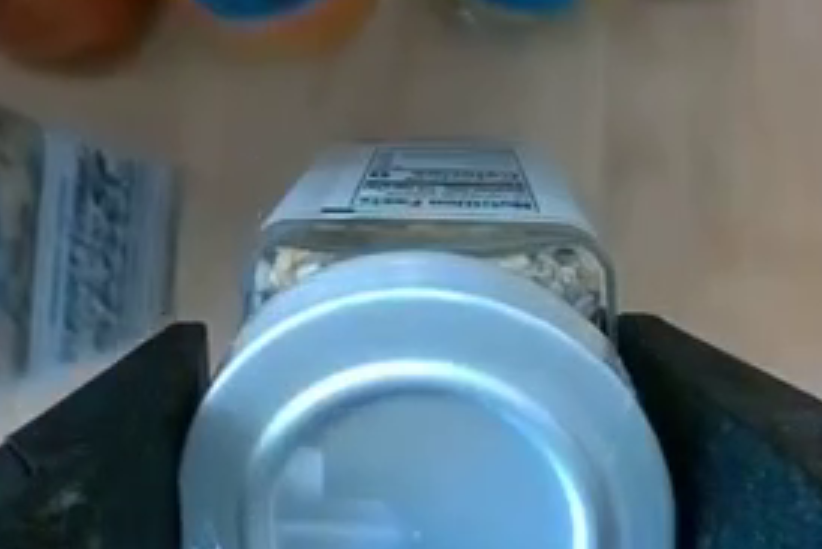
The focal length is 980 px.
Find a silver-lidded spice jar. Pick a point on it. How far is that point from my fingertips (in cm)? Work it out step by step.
Where the fingertips would meet: at (406, 361), depth ≈ 11.0 cm
Silver-lidded spice jar: at (427, 484), depth ≈ 8.1 cm
Ahead = object depth − fingertip depth = 8.1 − 11.0 = -2.9 cm
Right of the fingertips ≈ -0.1 cm
Down from the fingertips ≈ 0.6 cm
Distance = √(ahead² + right² + down²) = √((-2.9)² + (-0.1)² + 0.6²) = 3.0 cm
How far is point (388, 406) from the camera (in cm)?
8.2
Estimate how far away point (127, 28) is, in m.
0.205
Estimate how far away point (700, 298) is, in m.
0.241
